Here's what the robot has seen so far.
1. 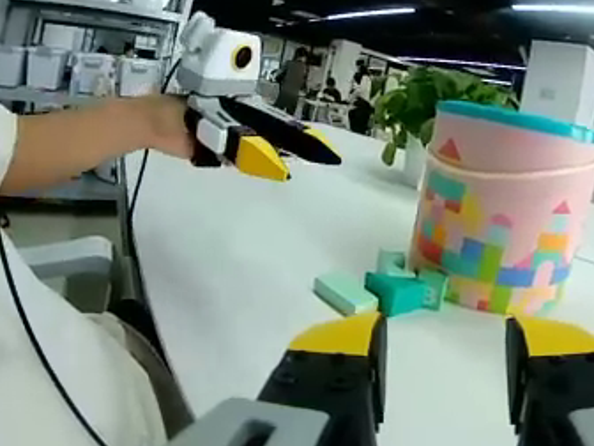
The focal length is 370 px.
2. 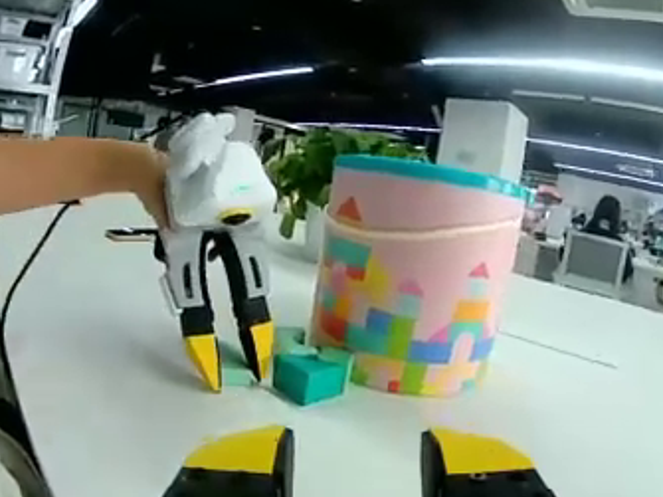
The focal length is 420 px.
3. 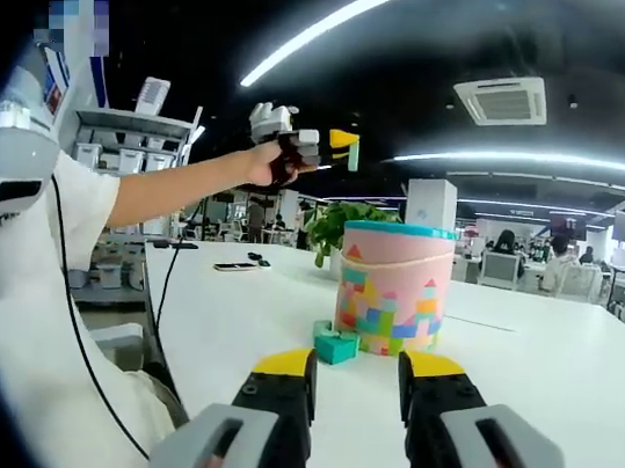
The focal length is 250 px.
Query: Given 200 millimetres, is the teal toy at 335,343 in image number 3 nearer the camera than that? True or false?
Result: false
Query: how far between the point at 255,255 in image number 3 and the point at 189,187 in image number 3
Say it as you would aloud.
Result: eight hundred thirty-six millimetres
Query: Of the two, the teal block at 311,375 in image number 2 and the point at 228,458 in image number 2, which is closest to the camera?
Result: the point at 228,458 in image number 2
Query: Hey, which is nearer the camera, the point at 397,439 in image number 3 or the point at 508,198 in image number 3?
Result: the point at 397,439 in image number 3
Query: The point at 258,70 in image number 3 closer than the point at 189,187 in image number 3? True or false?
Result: false
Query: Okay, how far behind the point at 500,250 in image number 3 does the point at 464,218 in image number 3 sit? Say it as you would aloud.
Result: three thousand one hundred thirty-three millimetres
